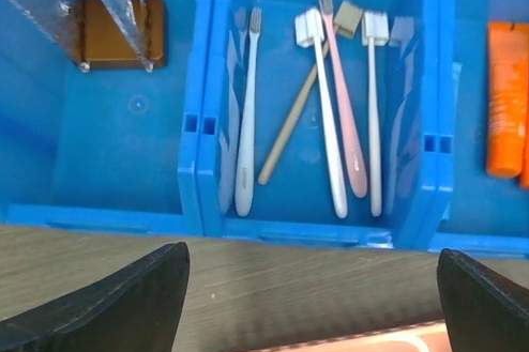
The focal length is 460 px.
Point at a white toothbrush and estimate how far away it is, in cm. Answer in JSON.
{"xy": [307, 21], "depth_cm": 40.1}
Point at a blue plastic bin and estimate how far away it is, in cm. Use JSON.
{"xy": [67, 149], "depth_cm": 38.8}
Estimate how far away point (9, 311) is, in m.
0.37
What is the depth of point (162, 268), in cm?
12.8
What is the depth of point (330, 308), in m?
0.39
